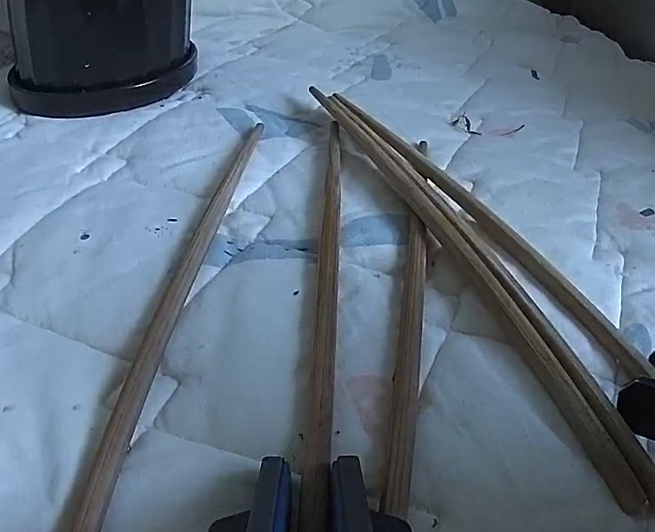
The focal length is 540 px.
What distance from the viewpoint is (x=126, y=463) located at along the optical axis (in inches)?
4.71

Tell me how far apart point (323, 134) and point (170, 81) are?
0.09 m

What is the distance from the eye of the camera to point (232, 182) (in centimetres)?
21.1

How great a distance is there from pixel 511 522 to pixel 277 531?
0.219 feet

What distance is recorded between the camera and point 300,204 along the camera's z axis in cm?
20.9

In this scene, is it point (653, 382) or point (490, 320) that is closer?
point (653, 382)

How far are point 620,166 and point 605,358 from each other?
0.17 m

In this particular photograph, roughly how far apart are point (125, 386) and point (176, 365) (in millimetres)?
16

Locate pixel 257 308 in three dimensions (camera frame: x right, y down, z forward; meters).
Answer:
(-0.021, 0.013, 0.164)

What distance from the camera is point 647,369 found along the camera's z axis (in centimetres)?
15.9

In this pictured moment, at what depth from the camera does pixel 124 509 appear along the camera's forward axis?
11.0 cm

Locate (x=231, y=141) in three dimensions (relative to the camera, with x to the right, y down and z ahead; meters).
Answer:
(-0.044, -0.058, 0.241)

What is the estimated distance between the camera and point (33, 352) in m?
0.14

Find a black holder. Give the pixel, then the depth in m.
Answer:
(100,3), 0.223 m

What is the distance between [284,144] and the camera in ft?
0.80

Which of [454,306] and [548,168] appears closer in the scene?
[454,306]

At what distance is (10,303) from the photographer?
0.15 m

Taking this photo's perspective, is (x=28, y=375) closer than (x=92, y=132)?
Yes
